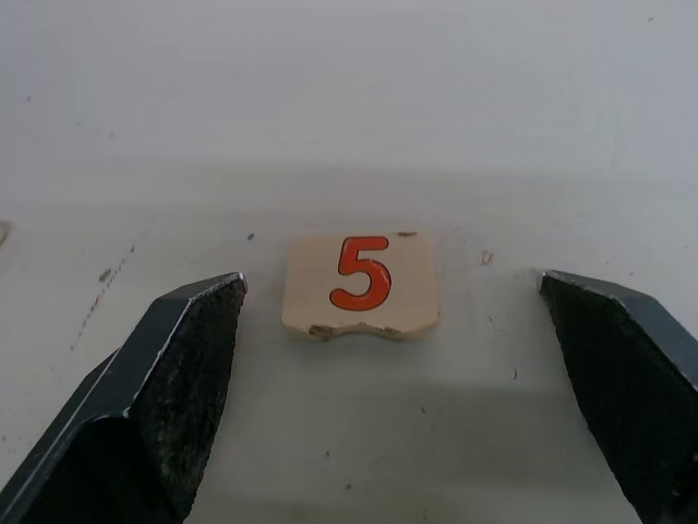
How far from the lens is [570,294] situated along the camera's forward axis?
8.8cm

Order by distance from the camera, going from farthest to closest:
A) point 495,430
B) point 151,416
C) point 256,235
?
point 256,235
point 495,430
point 151,416

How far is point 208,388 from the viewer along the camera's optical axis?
0.08 meters

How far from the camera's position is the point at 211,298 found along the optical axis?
8.4 cm

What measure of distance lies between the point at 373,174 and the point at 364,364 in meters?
0.06

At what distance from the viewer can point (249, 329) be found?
0.324 ft

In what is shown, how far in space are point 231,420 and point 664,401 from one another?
0.248ft

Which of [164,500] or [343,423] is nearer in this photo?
[164,500]

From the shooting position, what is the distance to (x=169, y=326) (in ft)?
0.23

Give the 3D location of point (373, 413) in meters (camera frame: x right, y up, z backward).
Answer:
(0.005, -0.031, -0.087)

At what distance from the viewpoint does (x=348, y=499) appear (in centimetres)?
7.8

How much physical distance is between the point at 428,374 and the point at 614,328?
3.7 cm

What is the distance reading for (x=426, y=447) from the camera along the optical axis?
84 mm

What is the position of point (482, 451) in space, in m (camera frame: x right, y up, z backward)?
(0.026, -0.037, -0.082)

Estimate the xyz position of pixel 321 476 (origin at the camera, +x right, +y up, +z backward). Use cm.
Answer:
(-0.5, -4.1, -8.1)

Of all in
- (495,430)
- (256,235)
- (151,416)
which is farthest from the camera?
(256,235)

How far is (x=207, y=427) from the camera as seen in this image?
80mm

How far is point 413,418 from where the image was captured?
0.09m

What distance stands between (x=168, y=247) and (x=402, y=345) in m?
0.07

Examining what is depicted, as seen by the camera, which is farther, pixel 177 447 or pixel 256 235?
pixel 256 235

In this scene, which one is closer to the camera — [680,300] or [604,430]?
[604,430]

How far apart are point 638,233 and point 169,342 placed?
0.12 meters
